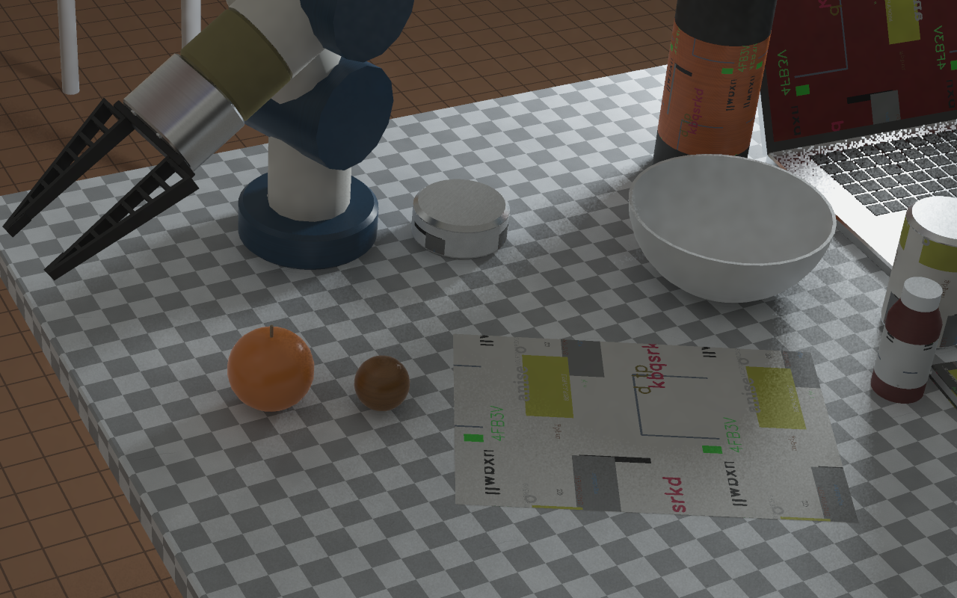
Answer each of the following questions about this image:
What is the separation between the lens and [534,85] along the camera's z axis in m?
3.22

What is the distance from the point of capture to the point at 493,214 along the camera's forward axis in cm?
159.5

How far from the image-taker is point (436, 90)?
10.414 feet

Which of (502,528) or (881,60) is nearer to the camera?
(502,528)

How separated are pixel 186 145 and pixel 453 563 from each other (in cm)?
36.1

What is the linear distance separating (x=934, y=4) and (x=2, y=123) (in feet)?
5.47

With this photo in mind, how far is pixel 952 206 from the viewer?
1521 millimetres

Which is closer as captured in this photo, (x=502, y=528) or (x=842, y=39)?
(x=502, y=528)

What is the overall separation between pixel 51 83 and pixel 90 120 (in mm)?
1764

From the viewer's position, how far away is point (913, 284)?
144.1 centimetres

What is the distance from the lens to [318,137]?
4.862 ft

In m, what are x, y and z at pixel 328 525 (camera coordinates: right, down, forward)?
(-0.106, 0.160, 1.305)

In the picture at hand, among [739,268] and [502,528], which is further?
[739,268]

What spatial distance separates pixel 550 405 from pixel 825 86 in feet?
1.75

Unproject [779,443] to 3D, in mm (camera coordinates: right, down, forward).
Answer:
(233, 112, 1422)

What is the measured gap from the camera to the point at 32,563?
215.0 centimetres

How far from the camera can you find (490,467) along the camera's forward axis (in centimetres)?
137.1
